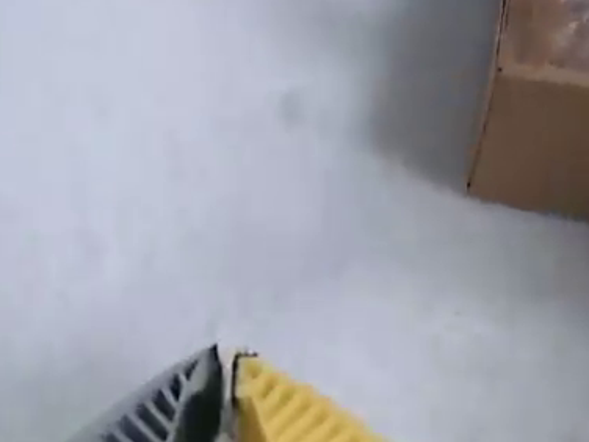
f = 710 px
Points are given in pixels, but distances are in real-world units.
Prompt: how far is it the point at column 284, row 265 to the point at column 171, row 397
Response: ~86 mm

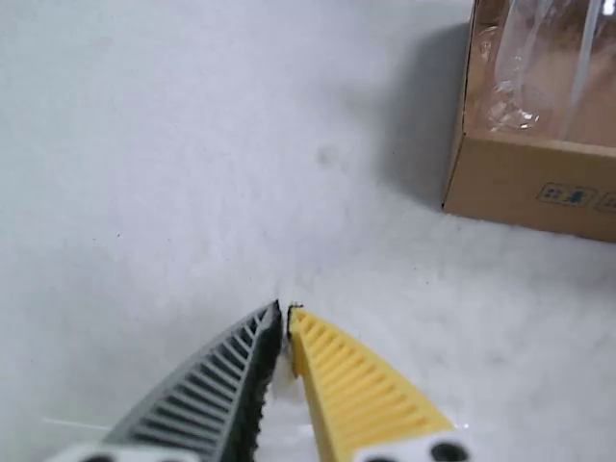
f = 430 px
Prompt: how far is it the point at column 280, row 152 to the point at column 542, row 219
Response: ~130 mm

